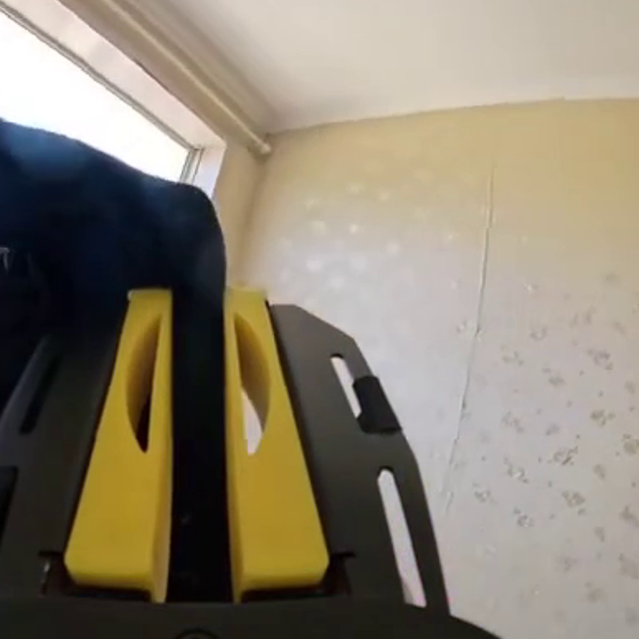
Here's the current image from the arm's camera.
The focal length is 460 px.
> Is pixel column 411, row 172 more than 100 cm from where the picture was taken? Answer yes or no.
yes
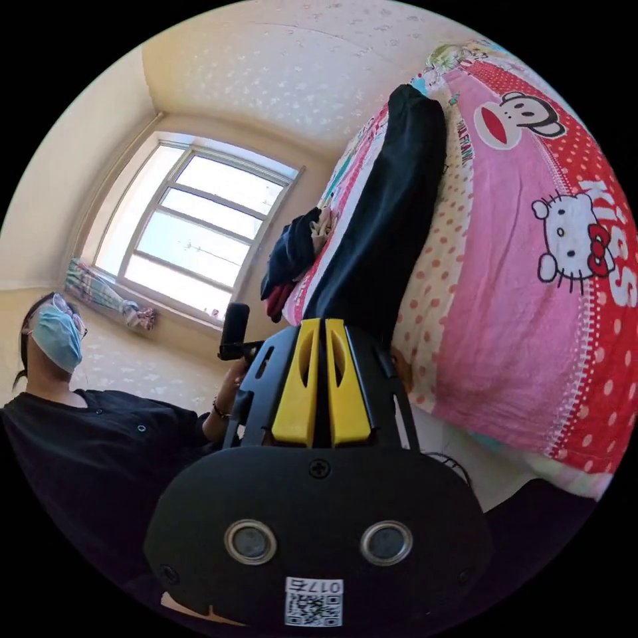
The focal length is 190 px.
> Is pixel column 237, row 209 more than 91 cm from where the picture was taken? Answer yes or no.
yes
